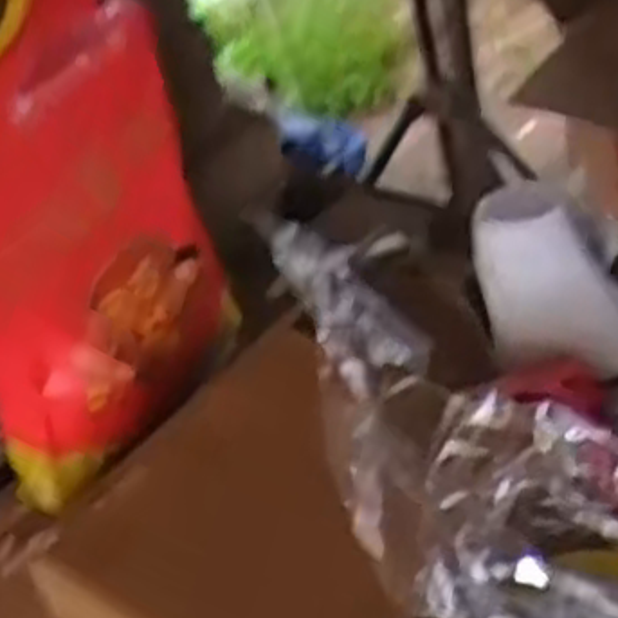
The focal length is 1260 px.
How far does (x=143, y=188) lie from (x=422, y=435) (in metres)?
0.269

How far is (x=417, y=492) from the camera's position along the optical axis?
748 mm

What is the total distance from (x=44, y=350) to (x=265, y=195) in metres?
0.392

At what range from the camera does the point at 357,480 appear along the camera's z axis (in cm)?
79.2

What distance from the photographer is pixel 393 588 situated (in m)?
0.731

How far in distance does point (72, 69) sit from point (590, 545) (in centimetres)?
46.2

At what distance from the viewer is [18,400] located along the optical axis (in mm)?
916

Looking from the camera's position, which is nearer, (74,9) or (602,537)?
(602,537)

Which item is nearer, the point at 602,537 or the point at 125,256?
the point at 602,537

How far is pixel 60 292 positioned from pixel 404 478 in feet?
0.911

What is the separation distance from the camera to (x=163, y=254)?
95.0 cm

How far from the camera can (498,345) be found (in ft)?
3.327

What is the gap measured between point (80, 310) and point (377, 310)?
20.8cm

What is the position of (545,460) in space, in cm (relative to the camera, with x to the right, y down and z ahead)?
(14.3, 9.2, 75.5)

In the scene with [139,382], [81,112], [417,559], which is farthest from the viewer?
[139,382]

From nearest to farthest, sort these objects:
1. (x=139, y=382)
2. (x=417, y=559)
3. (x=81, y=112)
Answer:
(x=417, y=559) → (x=81, y=112) → (x=139, y=382)

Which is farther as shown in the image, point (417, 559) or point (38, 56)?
point (38, 56)

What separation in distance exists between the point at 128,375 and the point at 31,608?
0.175 metres

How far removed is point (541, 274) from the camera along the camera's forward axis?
37.77 inches

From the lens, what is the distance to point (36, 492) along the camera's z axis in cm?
98.6

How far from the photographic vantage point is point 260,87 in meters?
2.752

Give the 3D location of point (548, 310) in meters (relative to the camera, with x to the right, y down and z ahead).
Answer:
(0.189, 0.001, 0.984)

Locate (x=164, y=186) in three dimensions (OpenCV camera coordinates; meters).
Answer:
(-0.106, -0.090, 0.941)
